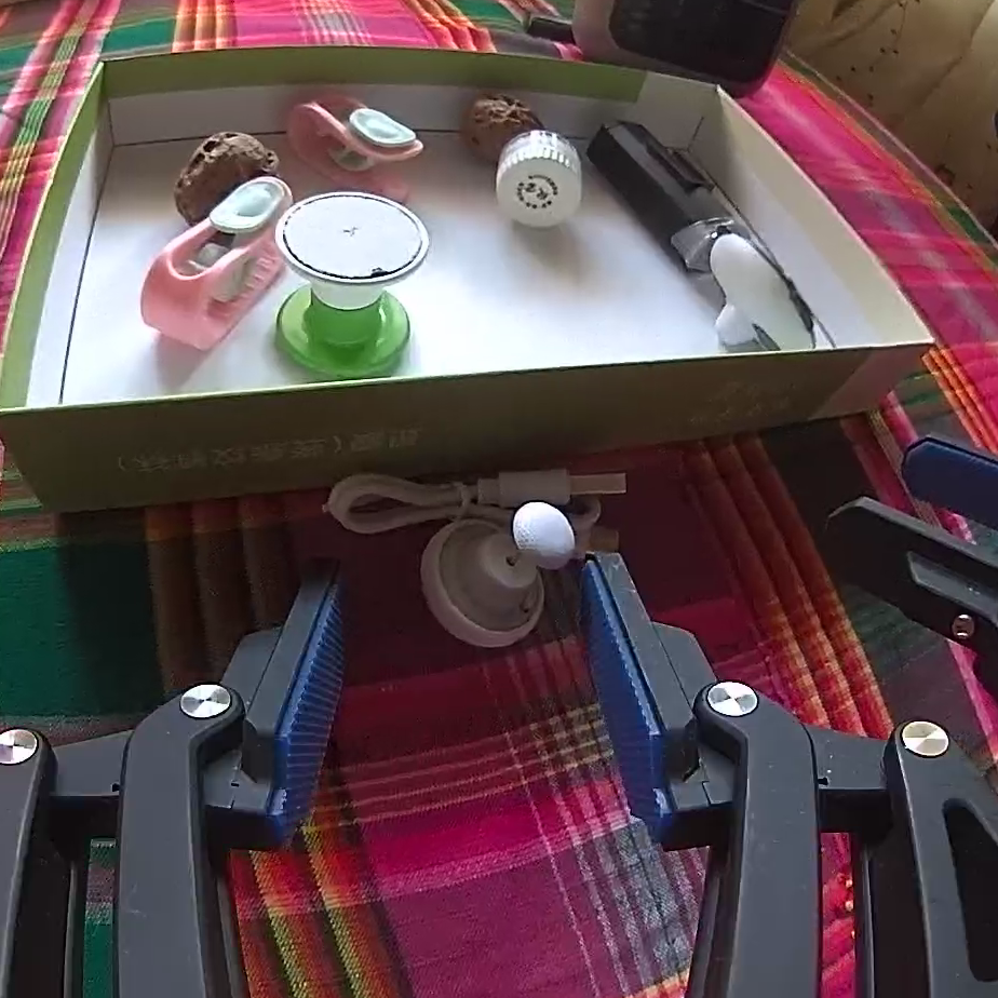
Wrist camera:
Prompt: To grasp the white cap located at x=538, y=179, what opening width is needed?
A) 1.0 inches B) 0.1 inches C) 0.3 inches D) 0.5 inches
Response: A) 1.0 inches

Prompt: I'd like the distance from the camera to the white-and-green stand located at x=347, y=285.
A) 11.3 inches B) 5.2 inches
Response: B) 5.2 inches

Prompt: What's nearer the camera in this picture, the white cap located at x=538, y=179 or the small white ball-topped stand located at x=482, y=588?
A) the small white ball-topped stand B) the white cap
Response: A) the small white ball-topped stand

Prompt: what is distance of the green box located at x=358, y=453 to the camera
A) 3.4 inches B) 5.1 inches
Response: B) 5.1 inches

